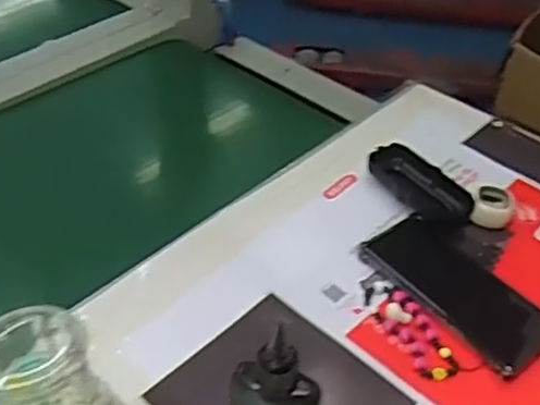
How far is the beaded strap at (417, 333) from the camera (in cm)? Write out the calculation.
Edges: (365, 279), (451, 376)
Actual size: about 10.4 cm
Size in the image = sqrt((451 - 365)^2 + (376 - 279)^2) = 130 px
Focal length: about 690 px
Distance = focal length * actual size / size in the image = 690 * 10.4 / 130 = 55.2 cm
